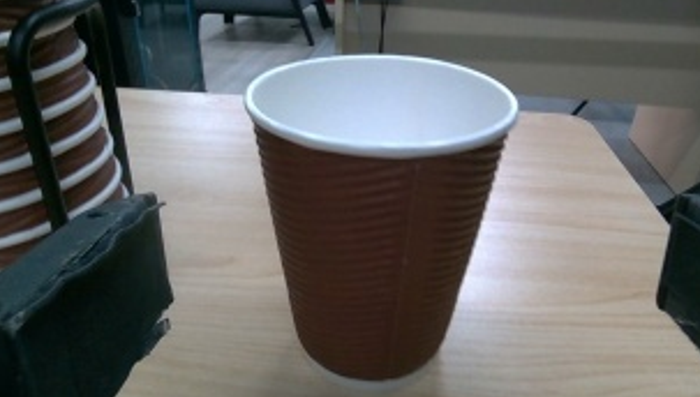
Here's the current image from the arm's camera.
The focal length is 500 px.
### What is the distance between pixel (326, 155) and the cup @ (380, 218), measured point to point in cm? Number only. Answer 'unknown' if you can't see it.
2.4

### Distance from pixel (352, 5) to pixel (479, 10) in cm? Number only.
36.5

### What's the camera depth reading for pixel (636, 121) in cm? Number only.
197.0

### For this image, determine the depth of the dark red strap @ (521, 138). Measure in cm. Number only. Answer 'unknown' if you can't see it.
unknown

